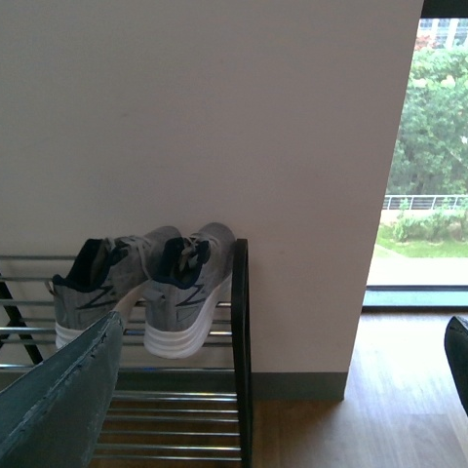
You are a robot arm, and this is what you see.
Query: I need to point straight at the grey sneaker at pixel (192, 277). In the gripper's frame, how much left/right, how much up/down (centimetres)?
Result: 8.4 centimetres to the left; 21.5 centimetres down
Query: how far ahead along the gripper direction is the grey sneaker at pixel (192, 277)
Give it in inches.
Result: roughly 12.6 inches
